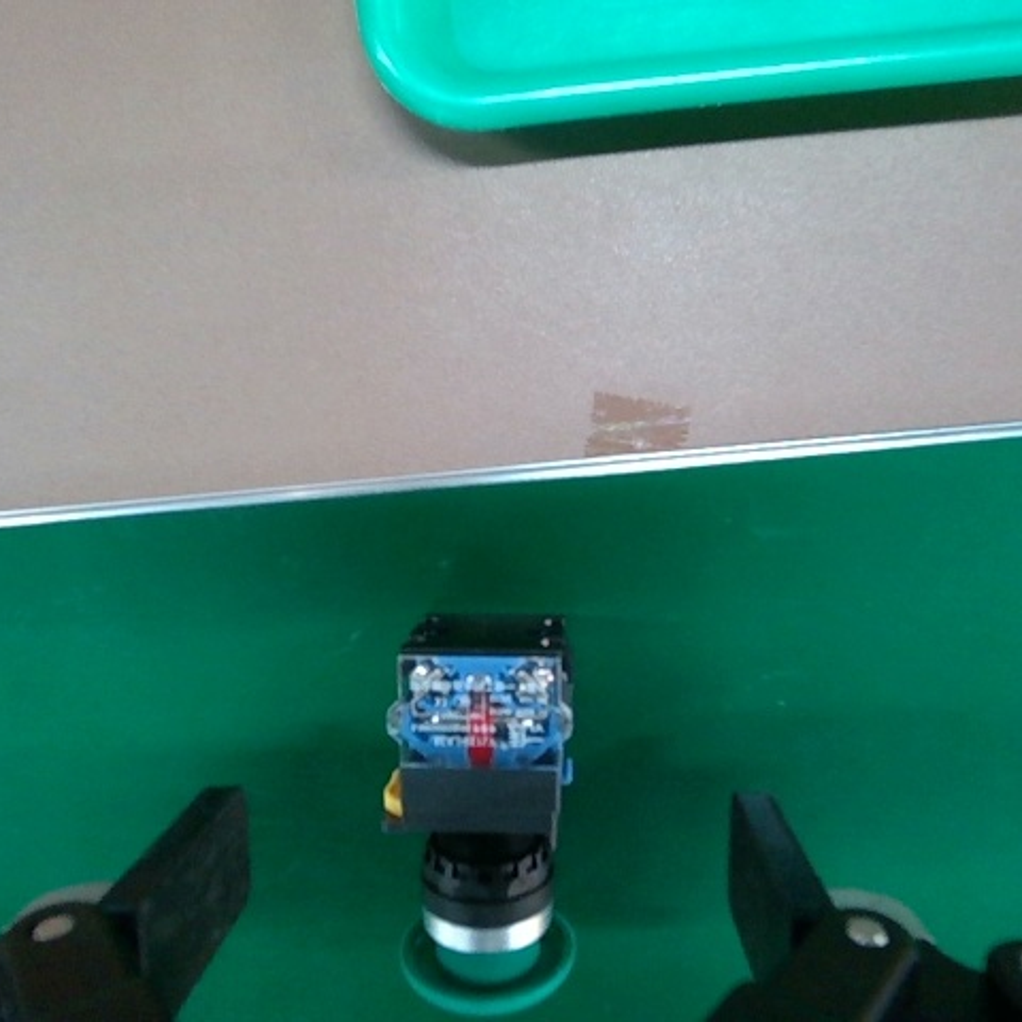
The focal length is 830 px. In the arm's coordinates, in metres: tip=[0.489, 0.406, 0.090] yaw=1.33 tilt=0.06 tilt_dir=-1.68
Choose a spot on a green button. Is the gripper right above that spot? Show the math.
Green button: at (480, 820)
Going straight down, the gripper lands at: (496, 814)
Gap right in the image ~ -0.001 m
Gap up in the image ~ 0.007 m
Image right, in the arm's axes = (cos(yaw), sin(yaw)) = (cos(1.33), sin(1.33)) = (0.238, 0.971)
Image up, in the arm's axes = (-sin(yaw), cos(yaw)) = (-0.971, 0.238)
Move = gap right * image right + gap up * image up = -0.001 * (0.238, 0.971) + 0.007 * (-0.971, 0.238) = (-0.007, 0.001) m
Goal = tip + move = (0.489, 0.406) + (-0.007, 0.001) = (0.482, 0.407) m
Length of the move = sqrt((-0.007)**2 + 0.001**2) = 0.007 m
Lined up (within 0.02 m)? 0.007 < 0.02, so yes
